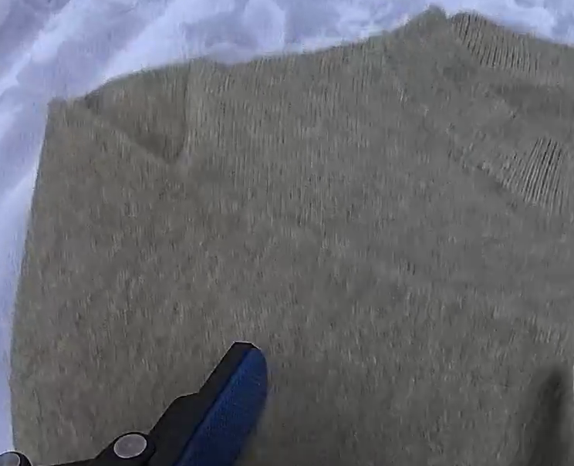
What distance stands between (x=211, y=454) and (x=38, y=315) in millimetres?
79

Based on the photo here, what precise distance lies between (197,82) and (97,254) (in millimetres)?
68

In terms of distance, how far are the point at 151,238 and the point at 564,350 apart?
13.2 cm

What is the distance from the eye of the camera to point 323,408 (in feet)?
0.406

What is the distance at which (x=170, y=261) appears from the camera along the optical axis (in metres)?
0.141

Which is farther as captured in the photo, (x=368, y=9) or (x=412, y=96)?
(x=368, y=9)

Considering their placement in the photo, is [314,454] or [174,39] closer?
[314,454]

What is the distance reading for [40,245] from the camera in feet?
0.466

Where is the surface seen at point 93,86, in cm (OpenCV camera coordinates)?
(-8.4, -5.8, 18.2)

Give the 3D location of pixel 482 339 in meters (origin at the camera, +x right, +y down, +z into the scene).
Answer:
(0.056, 0.032, 0.129)

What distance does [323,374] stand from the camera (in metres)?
0.127

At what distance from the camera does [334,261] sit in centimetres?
14.0

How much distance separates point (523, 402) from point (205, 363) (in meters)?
0.092

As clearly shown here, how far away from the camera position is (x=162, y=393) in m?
0.125

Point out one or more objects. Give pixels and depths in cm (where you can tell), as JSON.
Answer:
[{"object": "olive-brown knit sweater", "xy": [416, 251], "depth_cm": 14.0}, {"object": "bed", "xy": [30, 5]}]

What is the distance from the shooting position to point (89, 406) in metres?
0.123

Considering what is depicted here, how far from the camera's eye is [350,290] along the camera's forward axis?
136 millimetres

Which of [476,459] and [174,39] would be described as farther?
[174,39]
